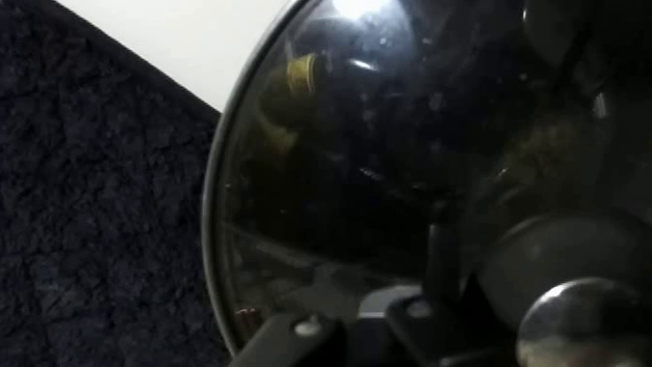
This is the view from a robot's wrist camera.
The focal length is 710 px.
* **the surface at (649, 110) distance to camera:** 170 mm
* **estimated depth of the surface at (594, 124):** 172 mm
* **nearer item, the surface at (83, 223) vs the surface at (521, 5):** the surface at (521, 5)
* **depth difference (the surface at (94, 278) farther than the surface at (588, 306)):** 204 mm
* **the surface at (81, 14) camera range:** 304 mm
* **the surface at (521, 5)–the surface at (81, 14) distance:** 200 mm
